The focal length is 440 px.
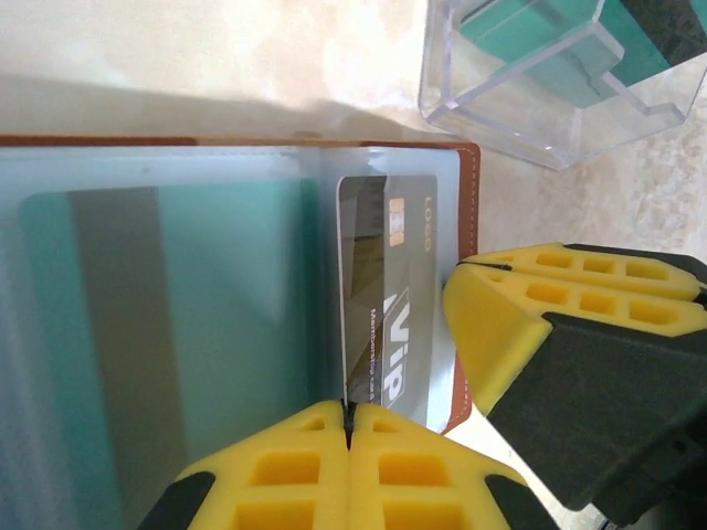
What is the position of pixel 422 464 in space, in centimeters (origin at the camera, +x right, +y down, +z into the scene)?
(1.3, 3.2, 7.1)

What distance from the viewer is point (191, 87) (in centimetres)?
8.6

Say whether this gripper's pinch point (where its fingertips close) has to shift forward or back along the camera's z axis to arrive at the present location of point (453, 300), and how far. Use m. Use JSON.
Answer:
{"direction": "forward", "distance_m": 0.037}

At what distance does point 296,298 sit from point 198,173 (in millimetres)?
32

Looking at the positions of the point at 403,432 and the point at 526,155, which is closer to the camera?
the point at 403,432

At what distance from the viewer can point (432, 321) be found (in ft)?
0.416

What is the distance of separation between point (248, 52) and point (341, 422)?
0.258 feet

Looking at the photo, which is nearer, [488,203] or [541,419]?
[541,419]

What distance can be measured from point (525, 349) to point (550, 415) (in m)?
0.019

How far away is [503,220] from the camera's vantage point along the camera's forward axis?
175 mm

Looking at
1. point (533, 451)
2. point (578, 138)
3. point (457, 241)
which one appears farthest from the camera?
point (578, 138)

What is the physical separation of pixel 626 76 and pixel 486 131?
0.063 meters

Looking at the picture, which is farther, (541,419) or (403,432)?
(541,419)

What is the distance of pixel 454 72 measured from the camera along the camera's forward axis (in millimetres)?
139

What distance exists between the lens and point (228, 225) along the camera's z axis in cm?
7.6

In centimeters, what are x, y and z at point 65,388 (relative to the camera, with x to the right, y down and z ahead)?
(-4.2, 1.8, 6.4)

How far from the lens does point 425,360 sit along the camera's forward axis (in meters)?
0.123

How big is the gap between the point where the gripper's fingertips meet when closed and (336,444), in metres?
0.022

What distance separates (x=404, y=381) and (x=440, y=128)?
0.080m

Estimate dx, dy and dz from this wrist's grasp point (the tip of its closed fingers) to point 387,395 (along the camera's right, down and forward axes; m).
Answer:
(0.009, -0.003, 0.013)

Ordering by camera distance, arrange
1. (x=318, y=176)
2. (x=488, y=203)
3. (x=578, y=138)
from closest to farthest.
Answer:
(x=318, y=176) < (x=488, y=203) < (x=578, y=138)

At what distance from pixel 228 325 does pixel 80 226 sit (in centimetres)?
2.8

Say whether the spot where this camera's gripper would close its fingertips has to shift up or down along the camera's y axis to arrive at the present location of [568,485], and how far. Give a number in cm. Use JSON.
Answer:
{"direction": "down", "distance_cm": 2.2}

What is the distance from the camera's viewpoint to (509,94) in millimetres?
162

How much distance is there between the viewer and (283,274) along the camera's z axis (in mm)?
86

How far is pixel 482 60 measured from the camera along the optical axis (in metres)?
0.147

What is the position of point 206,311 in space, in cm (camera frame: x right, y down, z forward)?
(-2.4, 0.7, 7.4)
